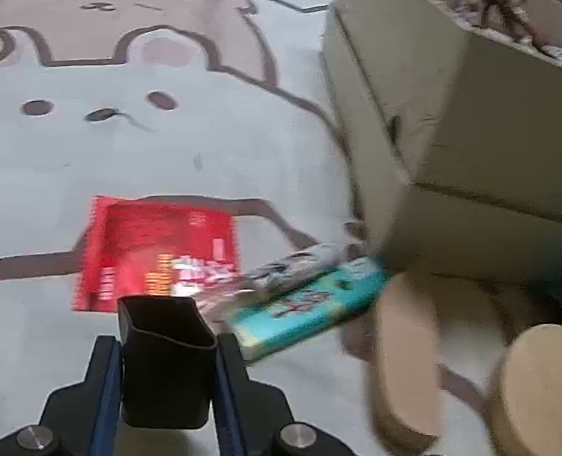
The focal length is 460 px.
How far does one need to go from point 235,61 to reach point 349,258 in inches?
8.08

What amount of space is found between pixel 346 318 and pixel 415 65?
0.366 feet

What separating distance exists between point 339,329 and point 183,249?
0.073 meters

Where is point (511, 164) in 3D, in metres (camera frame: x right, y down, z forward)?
(0.101, -0.026, 0.179)

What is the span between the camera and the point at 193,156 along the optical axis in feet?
0.804

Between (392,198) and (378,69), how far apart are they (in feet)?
0.266

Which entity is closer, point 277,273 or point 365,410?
point 365,410

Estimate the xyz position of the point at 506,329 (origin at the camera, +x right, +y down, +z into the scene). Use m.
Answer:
(0.112, 0.047, 0.201)

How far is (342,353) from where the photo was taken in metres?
0.176

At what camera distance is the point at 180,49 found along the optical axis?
347 mm

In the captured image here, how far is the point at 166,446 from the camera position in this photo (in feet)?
0.426

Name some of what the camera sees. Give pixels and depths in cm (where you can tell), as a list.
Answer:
- round wooden lid (555, 405)
- teal packet (308, 310): 17.9 cm
- small black open-topped holder (166, 362): 10.7 cm
- red packet (158, 255): 18.4 cm

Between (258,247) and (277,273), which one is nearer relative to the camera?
(277,273)

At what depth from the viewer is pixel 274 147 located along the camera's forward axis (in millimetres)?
269

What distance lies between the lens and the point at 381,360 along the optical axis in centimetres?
16.2

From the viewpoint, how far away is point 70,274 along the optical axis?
0.167m

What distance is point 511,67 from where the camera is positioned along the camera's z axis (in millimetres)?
150

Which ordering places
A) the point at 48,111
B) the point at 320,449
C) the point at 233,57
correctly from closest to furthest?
the point at 320,449 → the point at 48,111 → the point at 233,57
